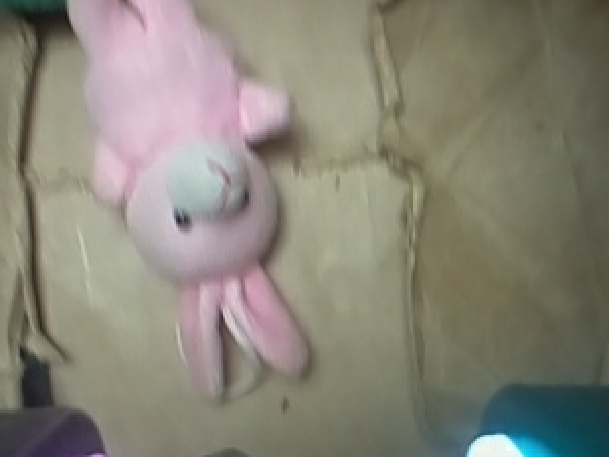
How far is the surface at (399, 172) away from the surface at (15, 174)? Around 0.108 m, point to point.
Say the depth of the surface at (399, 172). Maybe 0.187 m.
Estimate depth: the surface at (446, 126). Depth: 0.188 m.
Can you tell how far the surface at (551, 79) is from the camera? 0.191 m from the camera.
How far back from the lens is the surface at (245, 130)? About 0.165 m from the camera.
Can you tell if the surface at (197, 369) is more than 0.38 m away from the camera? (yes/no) no
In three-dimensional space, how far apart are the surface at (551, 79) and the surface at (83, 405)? 0.160 m
